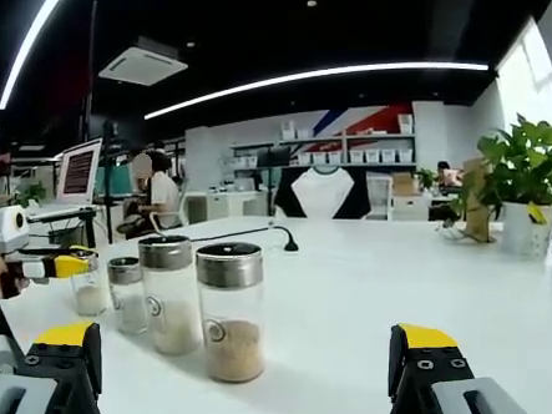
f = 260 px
[request] What's the camera's distance to point [86, 379]? Measure in inches. Roughly is fine.
[reply] 2
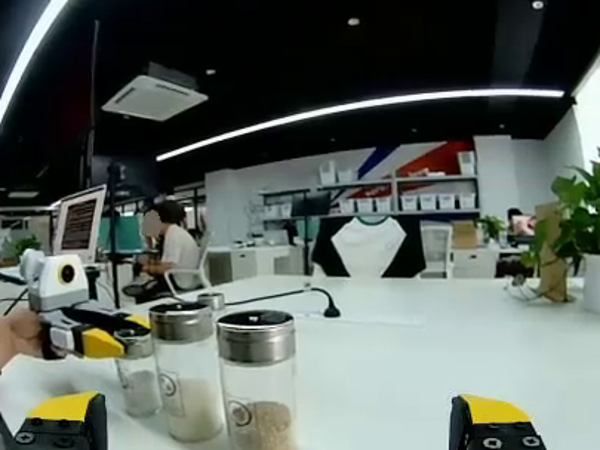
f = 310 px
[request] What's the camera's distance to point [258, 199]? Measure in inches. Roughly is fine.
[reply] 235
